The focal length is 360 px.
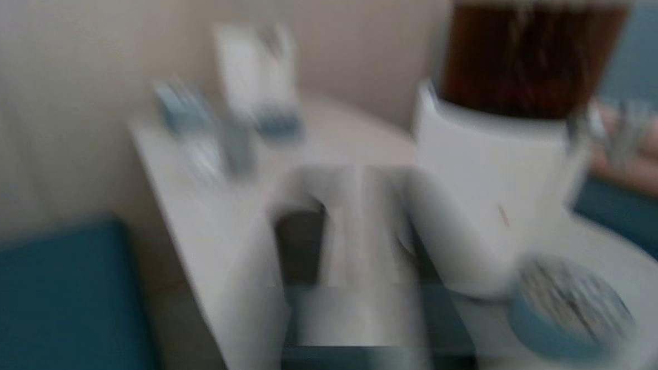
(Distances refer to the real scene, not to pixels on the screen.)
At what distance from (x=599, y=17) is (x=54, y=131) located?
124.2cm

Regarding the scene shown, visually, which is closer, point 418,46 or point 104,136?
point 104,136

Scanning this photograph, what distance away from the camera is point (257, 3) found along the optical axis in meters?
1.185

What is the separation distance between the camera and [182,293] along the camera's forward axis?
1.498 metres

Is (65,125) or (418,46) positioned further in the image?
(418,46)

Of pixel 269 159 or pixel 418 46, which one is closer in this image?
pixel 269 159

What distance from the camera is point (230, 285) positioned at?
0.513 metres

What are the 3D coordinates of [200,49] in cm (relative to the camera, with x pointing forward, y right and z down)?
(114.9, -41.0, -43.3)

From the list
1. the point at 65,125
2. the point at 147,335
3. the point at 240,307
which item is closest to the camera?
the point at 240,307

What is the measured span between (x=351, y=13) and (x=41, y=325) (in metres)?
1.351

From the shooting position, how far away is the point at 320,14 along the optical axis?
1315mm

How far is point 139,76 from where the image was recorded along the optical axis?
108.2 centimetres

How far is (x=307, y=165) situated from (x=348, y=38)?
77.6 cm

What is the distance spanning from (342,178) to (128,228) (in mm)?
888

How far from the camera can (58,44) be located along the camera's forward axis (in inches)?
36.83

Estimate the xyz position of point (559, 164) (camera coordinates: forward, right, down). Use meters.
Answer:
(0.419, 0.266, -0.024)

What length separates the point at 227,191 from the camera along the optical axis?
0.749m

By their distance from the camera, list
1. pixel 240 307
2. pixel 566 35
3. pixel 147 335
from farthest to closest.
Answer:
1. pixel 147 335
2. pixel 240 307
3. pixel 566 35

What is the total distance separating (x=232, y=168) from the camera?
790 mm

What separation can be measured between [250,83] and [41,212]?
769mm

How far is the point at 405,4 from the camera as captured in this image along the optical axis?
1.515 meters

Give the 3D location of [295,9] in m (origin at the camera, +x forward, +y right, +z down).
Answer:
(1.258, -0.117, -0.609)

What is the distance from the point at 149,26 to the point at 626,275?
1237mm
